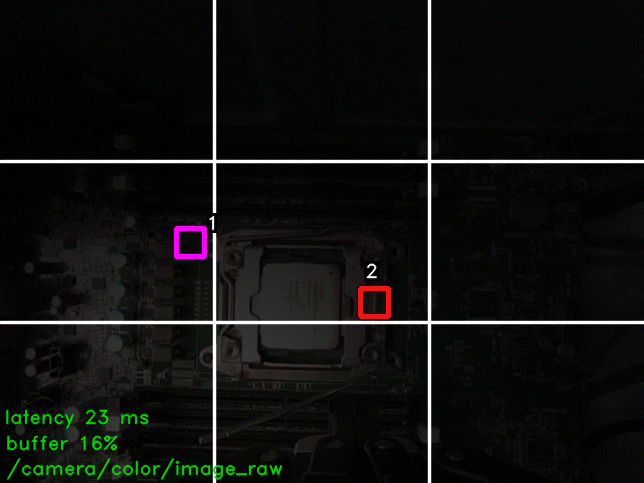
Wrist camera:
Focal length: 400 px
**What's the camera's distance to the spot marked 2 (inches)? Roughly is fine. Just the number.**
8

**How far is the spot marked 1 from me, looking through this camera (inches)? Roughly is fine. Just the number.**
8

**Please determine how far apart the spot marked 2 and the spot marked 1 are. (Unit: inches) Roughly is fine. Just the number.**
4

